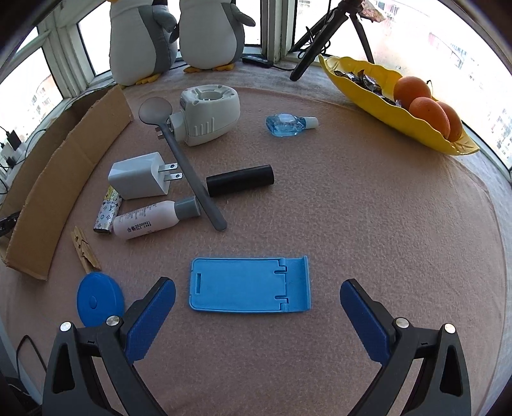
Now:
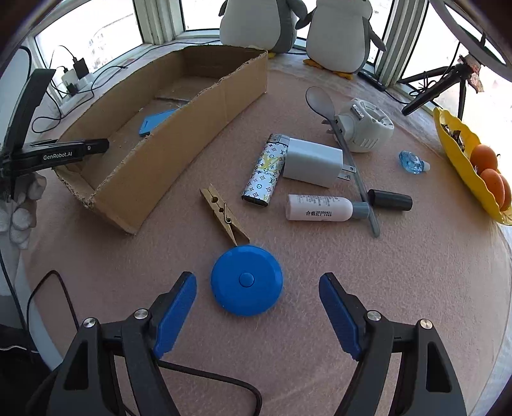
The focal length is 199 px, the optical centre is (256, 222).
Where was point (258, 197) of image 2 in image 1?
[100, 227]
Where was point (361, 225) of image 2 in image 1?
[201, 222]
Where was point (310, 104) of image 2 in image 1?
[141, 118]
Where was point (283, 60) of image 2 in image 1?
[165, 78]
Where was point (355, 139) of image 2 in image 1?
[189, 131]
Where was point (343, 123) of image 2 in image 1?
[173, 121]
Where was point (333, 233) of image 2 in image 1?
[167, 241]
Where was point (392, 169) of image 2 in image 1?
[256, 143]
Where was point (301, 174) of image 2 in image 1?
[133, 192]
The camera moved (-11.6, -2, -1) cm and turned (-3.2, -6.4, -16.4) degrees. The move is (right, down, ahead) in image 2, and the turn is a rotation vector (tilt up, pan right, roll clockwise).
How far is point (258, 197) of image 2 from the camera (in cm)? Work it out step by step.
Match in image 1: (100, 227)
Lens distortion: too large to triangulate
Estimated depth ≈ 15.7 cm
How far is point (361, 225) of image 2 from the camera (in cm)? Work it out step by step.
Match in image 1: (201, 222)
Lens distortion: too large to triangulate
Estimated depth ≈ 15.9 cm
